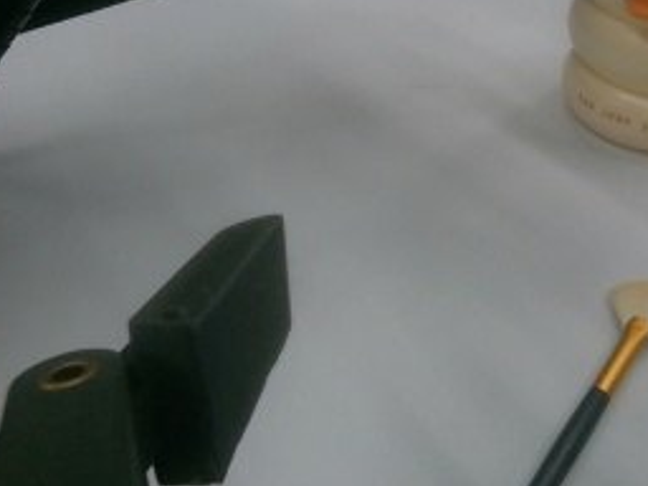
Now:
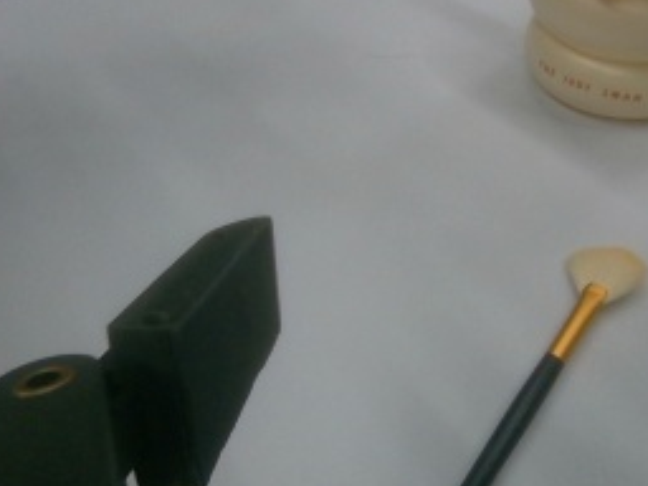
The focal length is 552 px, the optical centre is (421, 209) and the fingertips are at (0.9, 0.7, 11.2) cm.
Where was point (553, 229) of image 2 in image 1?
[593, 261]
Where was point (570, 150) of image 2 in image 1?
[609, 183]
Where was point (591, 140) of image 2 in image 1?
[629, 173]
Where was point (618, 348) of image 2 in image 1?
out of view
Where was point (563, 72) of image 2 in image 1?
[602, 106]
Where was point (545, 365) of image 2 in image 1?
[591, 398]
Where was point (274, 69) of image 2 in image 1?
[313, 96]
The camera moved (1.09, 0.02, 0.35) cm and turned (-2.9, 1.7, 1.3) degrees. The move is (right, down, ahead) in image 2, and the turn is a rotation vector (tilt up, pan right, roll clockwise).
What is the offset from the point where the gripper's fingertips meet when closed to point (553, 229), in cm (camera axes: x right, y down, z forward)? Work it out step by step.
Match in image 1: (593, 261)
Lens distortion: small, but there's too little parallax to triangulate reliably
Depth by eye ≈ 23.0 cm
Right of the camera = (x - centre x) * depth / focal length = (553 - 421) * 23.0 / 552 = 5.5 cm
Down from the camera = (y - centre y) * depth / focal length = (229 - 209) * 23.0 / 552 = 0.8 cm
Offset = (right, down, depth) - fingertips = (5.5, 0.8, 23.0) - (0.9, 0.7, 11.2) = (4.6, 0.1, 11.8) cm
Between the fingers? no
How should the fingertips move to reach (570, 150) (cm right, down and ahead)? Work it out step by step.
Match in image 1: (609, 183)
Lens distortion: small
With the camera's turn undone = (609, 183) rotated by (2.9, -1.7, -1.3) degrees = (591, 151)
Shift in x = 591 - 570 = 21 px
Pixels from centre = 591 - 421 = 170 px
Depth = (focal length * move right - pixels from centre * move ahead) / shift = (552 * 1.09 - 170 * 0.35) / 21 = (601.68 - 59.5) / 21 = 542.18 / 21 = 25.8 cm
Right of the camera = (x - centre x) * depth / focal length = (570 - 421) * 25.8 / 552 = 7.0 cm
Down from the camera = (y - centre y) * depth / focal length = (150 - 209) * 25.8 / 552 = -2.8 cm
Offset = (right, down, depth) - fingertips = (7.0, -2.8, 25.8) - (0.9, 0.7, 11.2) = (6.1, -3.5, 14.6) cm
Between the fingers? no
